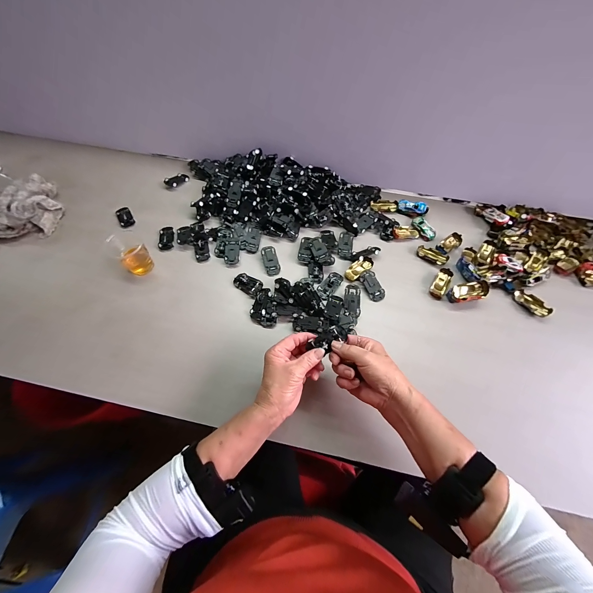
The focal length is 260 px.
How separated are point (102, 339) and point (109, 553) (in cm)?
34.3

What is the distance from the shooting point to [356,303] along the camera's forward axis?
19.15 inches

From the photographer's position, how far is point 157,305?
52.1cm

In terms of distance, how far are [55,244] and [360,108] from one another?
4.105 feet

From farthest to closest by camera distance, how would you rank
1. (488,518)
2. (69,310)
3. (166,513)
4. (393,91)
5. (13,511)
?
(393,91), (13,511), (69,310), (166,513), (488,518)

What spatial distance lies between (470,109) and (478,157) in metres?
0.186

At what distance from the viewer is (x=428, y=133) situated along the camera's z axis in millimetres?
1137

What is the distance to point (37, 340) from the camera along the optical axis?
48.0 centimetres

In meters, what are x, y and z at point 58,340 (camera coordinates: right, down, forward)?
(-0.439, 0.081, 0.479)

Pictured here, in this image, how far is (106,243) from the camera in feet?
1.590

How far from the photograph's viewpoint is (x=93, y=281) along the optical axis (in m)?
0.521

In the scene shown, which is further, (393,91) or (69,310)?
(393,91)

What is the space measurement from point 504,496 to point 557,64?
131.1 centimetres

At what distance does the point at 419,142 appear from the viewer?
3.887 feet

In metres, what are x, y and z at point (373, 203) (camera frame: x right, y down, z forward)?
(0.186, -0.225, 0.628)

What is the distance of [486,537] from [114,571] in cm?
36.1

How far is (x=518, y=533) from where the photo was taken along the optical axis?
0.237 meters

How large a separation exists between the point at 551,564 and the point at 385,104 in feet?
4.827

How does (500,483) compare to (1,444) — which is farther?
(1,444)

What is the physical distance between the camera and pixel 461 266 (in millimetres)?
529

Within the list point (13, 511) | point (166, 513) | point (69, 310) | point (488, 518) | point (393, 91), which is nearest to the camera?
point (488, 518)

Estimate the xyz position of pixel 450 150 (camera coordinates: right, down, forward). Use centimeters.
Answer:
(65.0, -61.3, 109.2)

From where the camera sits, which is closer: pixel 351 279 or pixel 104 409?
pixel 351 279
